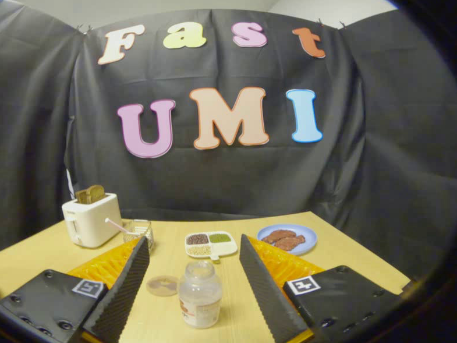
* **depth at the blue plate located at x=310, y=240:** 0.51 metres.
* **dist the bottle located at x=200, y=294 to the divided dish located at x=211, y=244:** 0.34 metres.
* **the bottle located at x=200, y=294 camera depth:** 0.19 metres.
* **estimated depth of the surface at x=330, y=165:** 0.83 metres.
